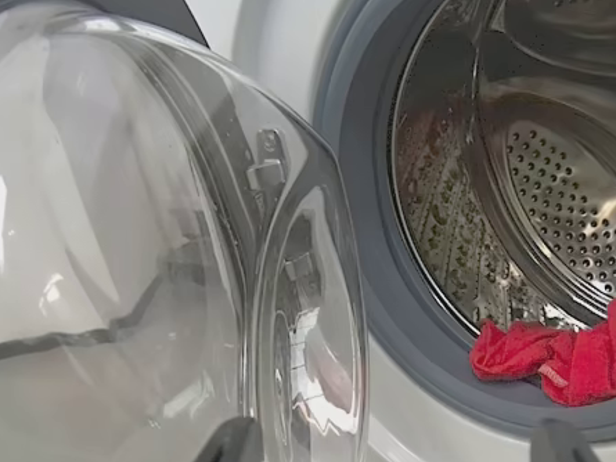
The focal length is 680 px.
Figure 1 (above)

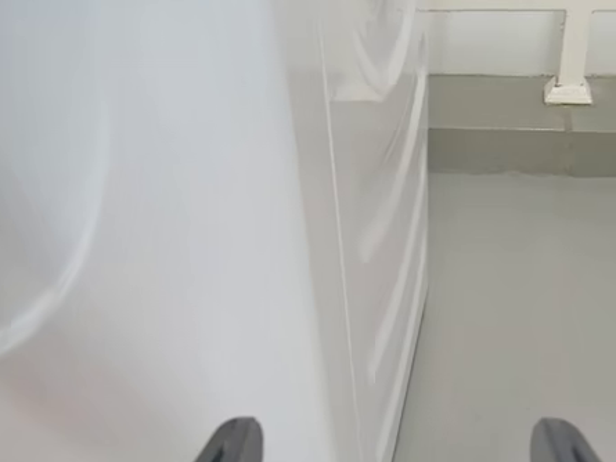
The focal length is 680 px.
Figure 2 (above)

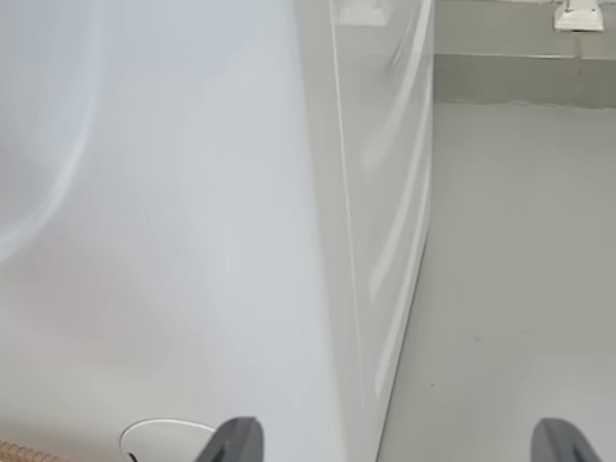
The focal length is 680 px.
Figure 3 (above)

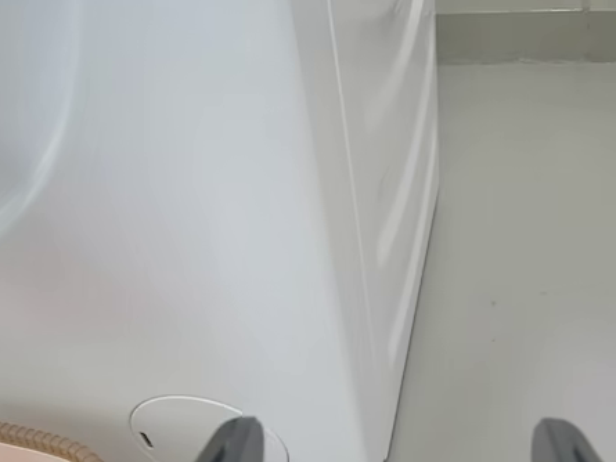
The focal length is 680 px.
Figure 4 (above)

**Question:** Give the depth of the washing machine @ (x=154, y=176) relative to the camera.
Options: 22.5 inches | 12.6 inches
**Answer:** 12.6 inches

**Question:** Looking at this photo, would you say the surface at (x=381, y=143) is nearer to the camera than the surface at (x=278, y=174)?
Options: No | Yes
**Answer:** No

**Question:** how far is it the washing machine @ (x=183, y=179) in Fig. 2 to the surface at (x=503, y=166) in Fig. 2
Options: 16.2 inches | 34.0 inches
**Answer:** 34.0 inches

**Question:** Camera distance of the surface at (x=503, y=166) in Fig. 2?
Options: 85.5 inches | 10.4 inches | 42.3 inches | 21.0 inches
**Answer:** 42.3 inches

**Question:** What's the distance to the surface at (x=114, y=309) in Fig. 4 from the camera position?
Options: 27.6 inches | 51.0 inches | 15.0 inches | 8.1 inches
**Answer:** 15.0 inches

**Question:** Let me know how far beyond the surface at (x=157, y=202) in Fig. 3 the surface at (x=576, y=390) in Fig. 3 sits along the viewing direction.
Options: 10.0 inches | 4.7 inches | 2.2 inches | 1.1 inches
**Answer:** 10.0 inches

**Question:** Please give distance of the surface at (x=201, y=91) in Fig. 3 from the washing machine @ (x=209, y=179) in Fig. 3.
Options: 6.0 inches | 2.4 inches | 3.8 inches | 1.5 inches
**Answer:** 1.5 inches

